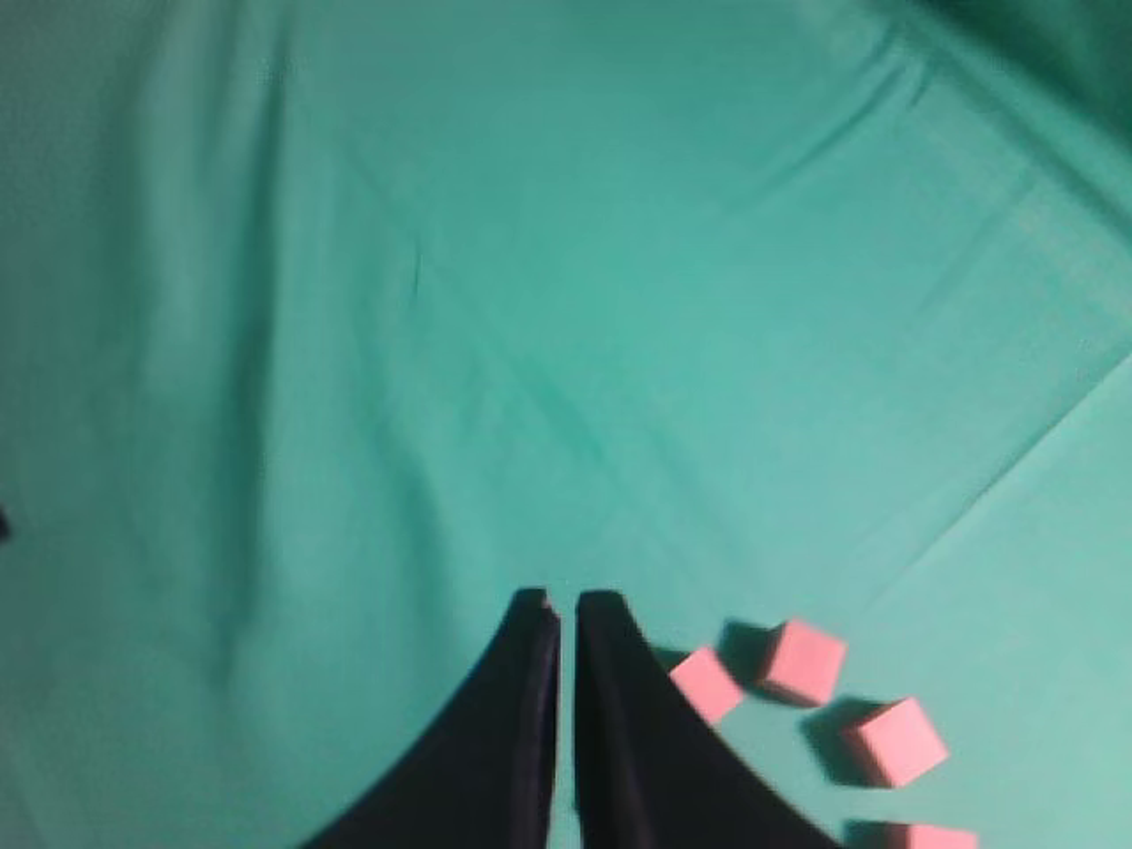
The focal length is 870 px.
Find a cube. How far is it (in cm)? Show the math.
Location: (803, 667)
Edges: (791, 699), (818, 630)
Span in pixels = √((818 − 791)² + (699 − 630)²) = 74 px
True span ≈ 3.7 cm
Distance = focal length × true span ÷ span in pixels = 870 × 3.7 ÷ 74 = 43.5 cm
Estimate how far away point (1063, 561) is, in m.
0.503
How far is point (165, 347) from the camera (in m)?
0.531
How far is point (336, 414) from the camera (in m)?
0.516
